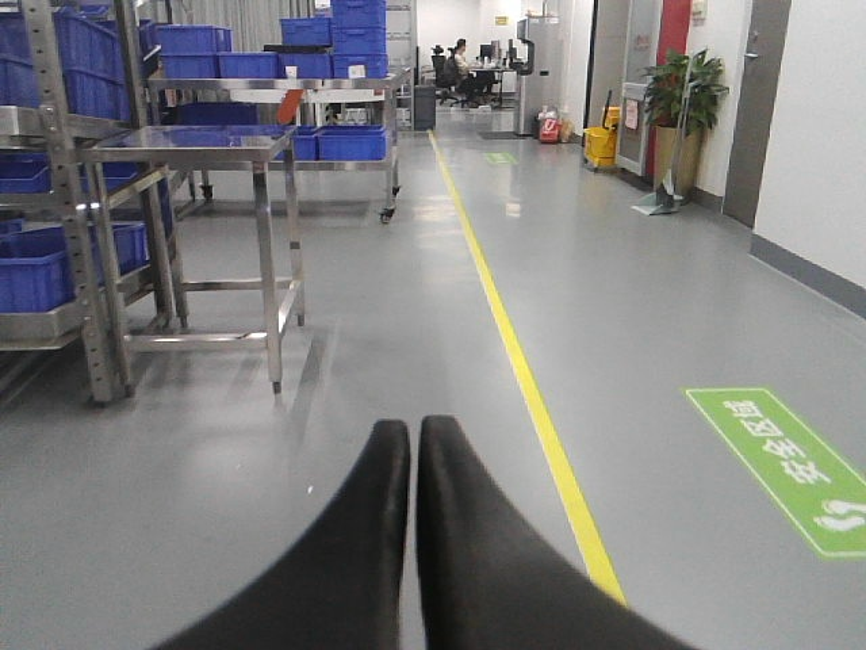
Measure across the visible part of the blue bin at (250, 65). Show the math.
True size ≈ 34.3 cm
Edges: (219, 65), (276, 65)
Size in the image = 276 - 219 = 57 px
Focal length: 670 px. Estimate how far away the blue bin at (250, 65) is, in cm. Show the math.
Distance from the camera = focal length * true size / size in the image = 670 * 34.3 / 57 = 403.2 cm
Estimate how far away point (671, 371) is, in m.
2.26
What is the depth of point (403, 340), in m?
2.49
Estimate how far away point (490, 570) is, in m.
0.07
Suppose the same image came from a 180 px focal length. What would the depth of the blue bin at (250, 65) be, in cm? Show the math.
Distance from the camera = focal length * true size / size in the image = 180 * 34.3 / 57 = 108.3 cm
